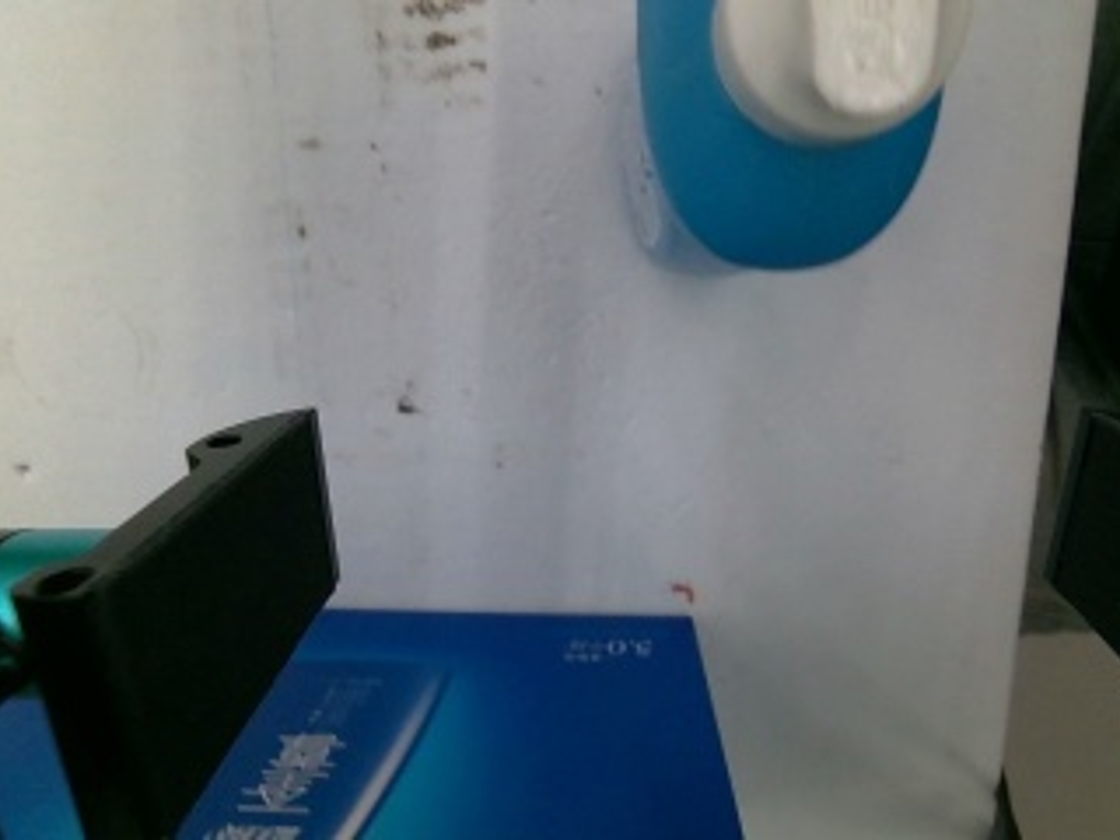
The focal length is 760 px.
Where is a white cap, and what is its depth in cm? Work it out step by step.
Position in the image: (838, 64)
Endpoints: (719, 71), (950, 71)
Size in the image = 950 - 719 = 231 px
True size: about 3.0 cm
Depth = focal length * true size / size in the image = 760 * 3.0 / 231 = 9.9 cm
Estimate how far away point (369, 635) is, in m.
0.292
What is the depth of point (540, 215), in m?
0.285
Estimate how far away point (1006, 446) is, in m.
0.307
